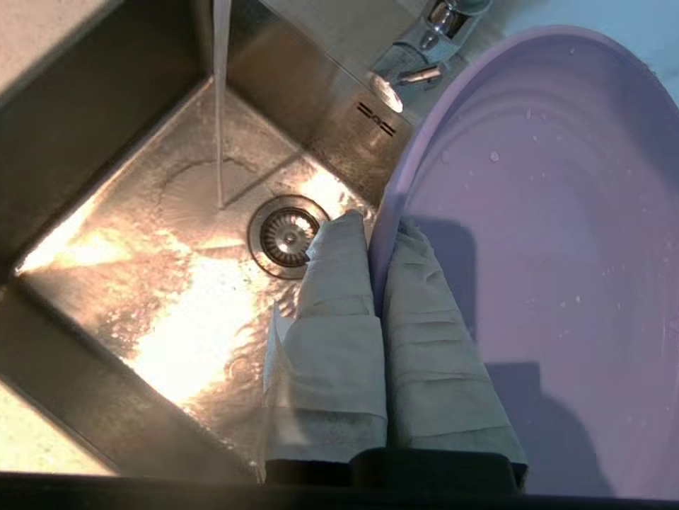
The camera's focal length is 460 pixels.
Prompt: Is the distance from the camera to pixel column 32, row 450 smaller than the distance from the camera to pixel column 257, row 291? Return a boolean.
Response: true

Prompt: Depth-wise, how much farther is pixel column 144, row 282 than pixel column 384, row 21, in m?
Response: 0.123 m, approximately.

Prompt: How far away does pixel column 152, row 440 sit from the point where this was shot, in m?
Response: The camera is 0.459 m from pixel column 152, row 440.

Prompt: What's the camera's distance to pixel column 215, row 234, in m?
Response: It's 0.620 m away.

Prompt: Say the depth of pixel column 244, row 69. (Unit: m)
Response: That's 0.580 m.

